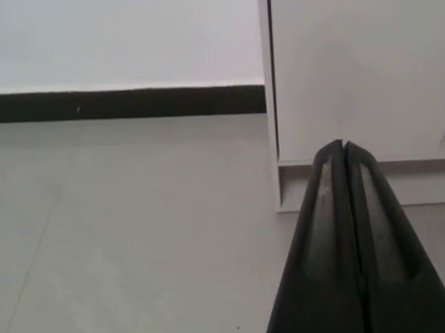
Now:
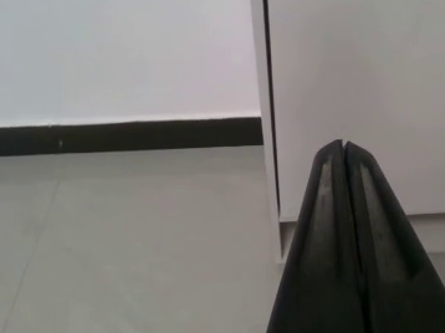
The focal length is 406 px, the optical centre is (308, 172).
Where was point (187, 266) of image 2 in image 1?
[196, 215]
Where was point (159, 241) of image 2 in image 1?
[171, 194]
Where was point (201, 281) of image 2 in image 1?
[210, 228]
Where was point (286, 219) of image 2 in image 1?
[285, 162]
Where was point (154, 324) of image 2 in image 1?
[168, 264]
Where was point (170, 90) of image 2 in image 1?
[181, 58]
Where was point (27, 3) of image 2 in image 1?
out of view
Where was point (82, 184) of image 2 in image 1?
[99, 146]
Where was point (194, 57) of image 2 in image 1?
[203, 27]
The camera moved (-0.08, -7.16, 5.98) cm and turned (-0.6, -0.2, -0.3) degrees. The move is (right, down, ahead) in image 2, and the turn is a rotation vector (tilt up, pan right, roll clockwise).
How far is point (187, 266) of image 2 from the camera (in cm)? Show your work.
In image 1: (196, 215)
Lens distortion: small
Corrected for the turn = (196, 215) rotated by (0.6, 0.2, 0.3) degrees = (197, 210)
Disparity in y = 210 − 266 = -56 px
Pixels from centre = 210 − 172 = 38 px
Depth = (focal length × move down − pixels from centre × move ahead) / disparity = (406 × (-7.16) − 38 × 5.98) / (-56) = (-2906.96 − 227.24) / (-56) = -3134.2 / (-56) = 56.0 cm
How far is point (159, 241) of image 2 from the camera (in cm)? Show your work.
In image 1: (171, 194)
Lens distortion: small
Corrected for the turn = (171, 194) rotated by (0.6, 0.2, 0.3) degrees = (173, 189)
Disparity in y = 189 − 241 = -52 px
Pixels from centre = 189 − 172 = 17 px
Depth = (focal length × move down − pixels from centre × move ahead) / disparity = (406 × (-7.16) − 17 × 5.98) / (-52) = (-2906.96 − 101.66) / (-52) = -3008.62 / (-52) = 57.9 cm
